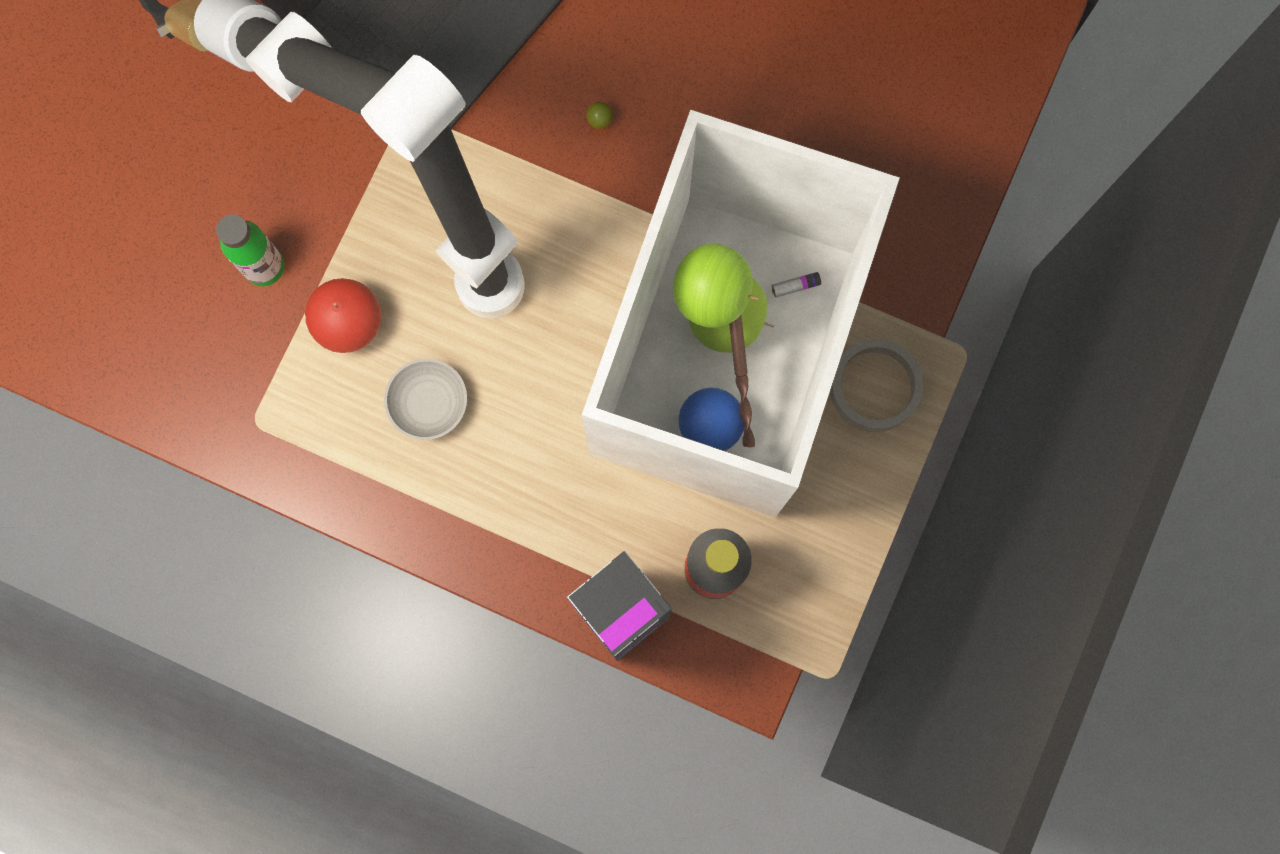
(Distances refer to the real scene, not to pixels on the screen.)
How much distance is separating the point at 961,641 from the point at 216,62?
104.4 cm

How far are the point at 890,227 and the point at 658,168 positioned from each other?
0.253 m

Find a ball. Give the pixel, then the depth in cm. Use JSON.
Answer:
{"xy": [599, 115], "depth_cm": 158.1}

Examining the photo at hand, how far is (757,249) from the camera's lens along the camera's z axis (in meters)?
1.578

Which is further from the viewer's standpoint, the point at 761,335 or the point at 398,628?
the point at 398,628

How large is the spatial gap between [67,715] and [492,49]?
0.813 metres

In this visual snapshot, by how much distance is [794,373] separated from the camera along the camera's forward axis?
1554 millimetres

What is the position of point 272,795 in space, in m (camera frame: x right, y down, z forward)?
(-0.387, 0.388, 1.583)

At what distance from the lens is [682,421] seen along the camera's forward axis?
58.94 inches

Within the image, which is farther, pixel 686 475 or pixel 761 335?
pixel 761 335

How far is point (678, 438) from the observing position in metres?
1.322

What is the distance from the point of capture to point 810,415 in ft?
4.350

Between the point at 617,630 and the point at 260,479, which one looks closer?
the point at 617,630

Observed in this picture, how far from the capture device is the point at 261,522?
2.419 metres

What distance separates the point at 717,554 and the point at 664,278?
1.097 feet

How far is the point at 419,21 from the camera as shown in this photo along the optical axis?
1611 millimetres

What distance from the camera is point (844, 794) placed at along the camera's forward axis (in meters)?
2.346

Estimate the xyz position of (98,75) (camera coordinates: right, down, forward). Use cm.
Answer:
(-58.2, -37.8, 161.7)
